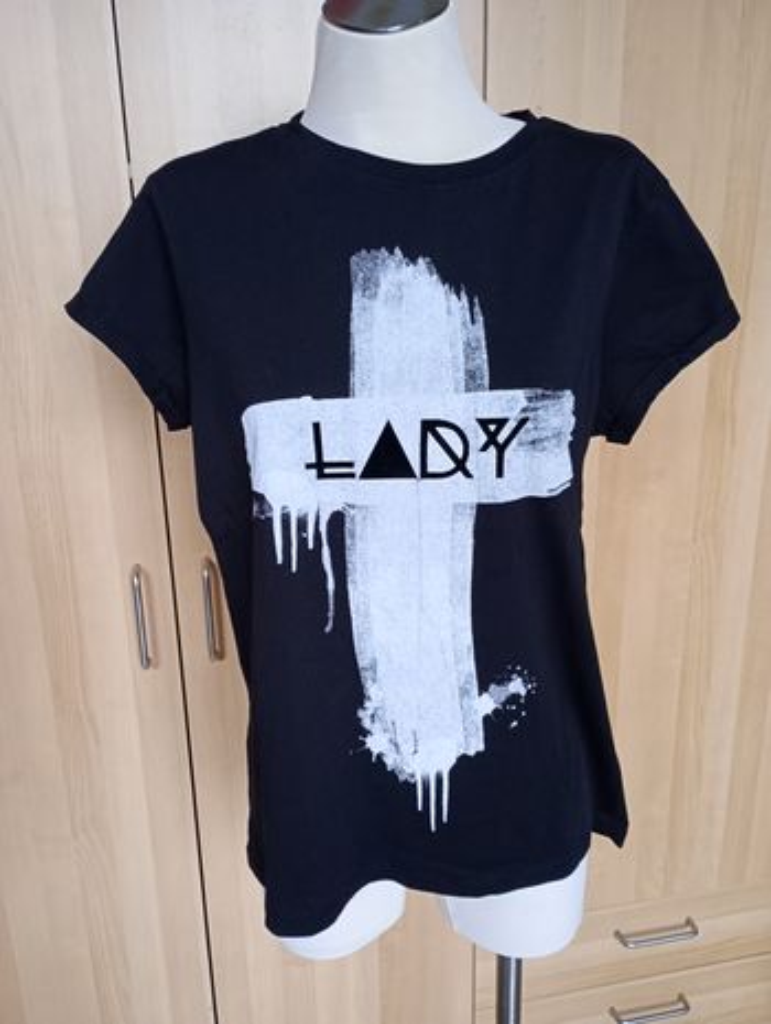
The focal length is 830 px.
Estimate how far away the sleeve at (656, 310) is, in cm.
70.5
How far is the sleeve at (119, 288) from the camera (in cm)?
70.0
